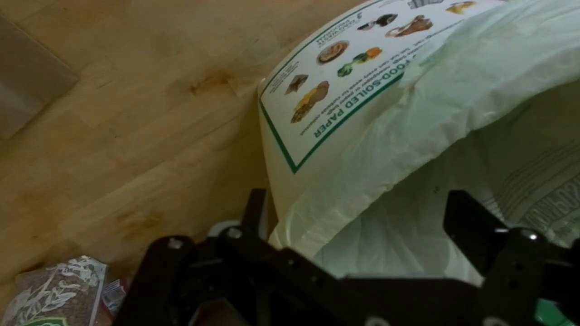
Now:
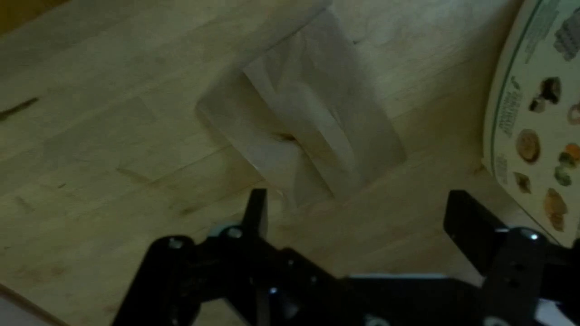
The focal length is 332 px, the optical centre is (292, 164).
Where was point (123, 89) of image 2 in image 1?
out of view
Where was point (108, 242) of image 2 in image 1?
out of view
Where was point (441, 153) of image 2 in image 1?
[127, 66]
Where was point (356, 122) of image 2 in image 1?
out of view
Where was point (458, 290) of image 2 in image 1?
on the gripper
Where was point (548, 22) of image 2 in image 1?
out of view
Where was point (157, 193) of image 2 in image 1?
out of view
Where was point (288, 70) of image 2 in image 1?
out of view
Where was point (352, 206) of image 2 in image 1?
[41, 140]
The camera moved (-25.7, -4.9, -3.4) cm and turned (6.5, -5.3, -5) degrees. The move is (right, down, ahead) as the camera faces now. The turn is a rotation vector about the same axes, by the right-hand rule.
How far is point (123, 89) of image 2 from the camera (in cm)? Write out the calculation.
In image 1: out of view, so can't triangulate
Estimated depth ≈ 24.2 cm
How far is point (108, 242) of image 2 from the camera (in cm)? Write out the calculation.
In image 1: out of view, so can't triangulate
Estimated depth ≈ 31.3 cm
